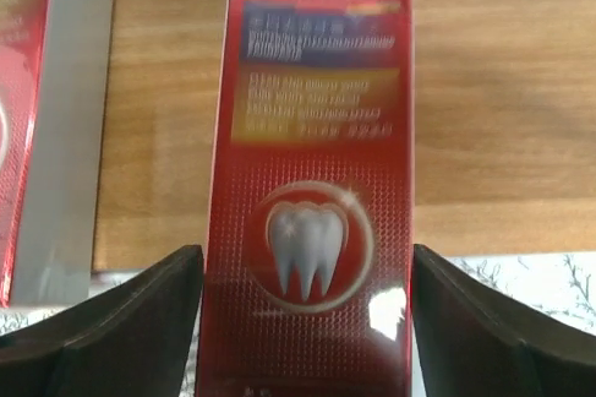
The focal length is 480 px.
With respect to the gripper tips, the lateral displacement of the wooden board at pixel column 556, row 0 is 96 millimeters to the right.
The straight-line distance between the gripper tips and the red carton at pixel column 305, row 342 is 30 millimeters.
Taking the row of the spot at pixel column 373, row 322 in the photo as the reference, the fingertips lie above it.
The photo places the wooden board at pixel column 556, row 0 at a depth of 182 millimeters.
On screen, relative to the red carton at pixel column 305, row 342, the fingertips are higher.
